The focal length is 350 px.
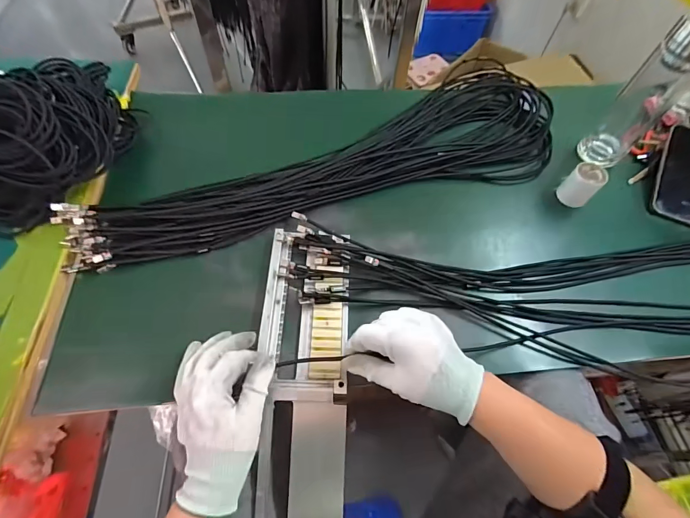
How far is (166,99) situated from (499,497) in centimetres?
74.8

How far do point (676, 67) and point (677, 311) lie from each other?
14.58 inches

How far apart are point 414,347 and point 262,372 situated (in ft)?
0.471

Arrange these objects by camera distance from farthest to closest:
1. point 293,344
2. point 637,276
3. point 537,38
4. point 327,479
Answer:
point 537,38 → point 637,276 → point 293,344 → point 327,479

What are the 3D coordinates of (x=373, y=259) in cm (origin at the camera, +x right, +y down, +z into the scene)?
(3.6, 0.0, 44.4)

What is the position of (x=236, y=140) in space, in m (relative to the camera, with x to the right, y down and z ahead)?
(-0.217, -0.237, 0.704)

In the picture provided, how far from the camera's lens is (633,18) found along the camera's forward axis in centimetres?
110.1

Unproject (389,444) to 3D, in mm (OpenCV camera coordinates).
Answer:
(159, 667, 1262)

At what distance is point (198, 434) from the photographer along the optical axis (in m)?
0.298

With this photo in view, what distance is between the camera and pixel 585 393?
14.95 inches

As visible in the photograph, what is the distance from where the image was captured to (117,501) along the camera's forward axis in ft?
2.108

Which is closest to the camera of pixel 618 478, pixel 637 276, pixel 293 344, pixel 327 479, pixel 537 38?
pixel 618 478

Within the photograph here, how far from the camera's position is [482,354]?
1.327ft

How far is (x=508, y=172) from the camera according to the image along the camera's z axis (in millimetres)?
542

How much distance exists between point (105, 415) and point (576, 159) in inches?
37.16

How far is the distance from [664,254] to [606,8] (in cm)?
115.7

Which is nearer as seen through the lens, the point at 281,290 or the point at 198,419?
the point at 198,419

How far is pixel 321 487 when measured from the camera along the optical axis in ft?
1.171

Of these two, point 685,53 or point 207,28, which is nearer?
point 685,53

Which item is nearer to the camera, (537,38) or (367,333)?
(367,333)

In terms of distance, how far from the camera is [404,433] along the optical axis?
1.253 m

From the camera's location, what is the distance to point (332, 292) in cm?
42.4

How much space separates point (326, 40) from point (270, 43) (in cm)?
14.4
